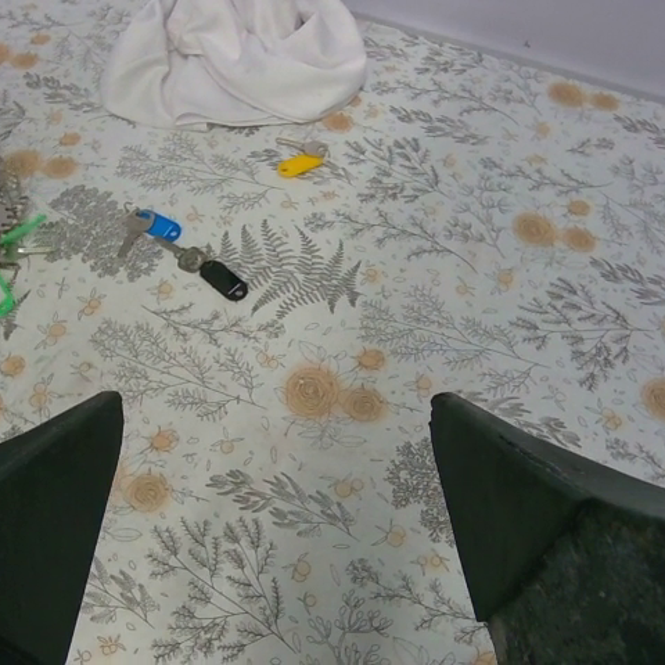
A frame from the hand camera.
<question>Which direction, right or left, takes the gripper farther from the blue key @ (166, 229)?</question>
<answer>Right</answer>
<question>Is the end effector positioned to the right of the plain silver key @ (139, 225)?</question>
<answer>Yep</answer>
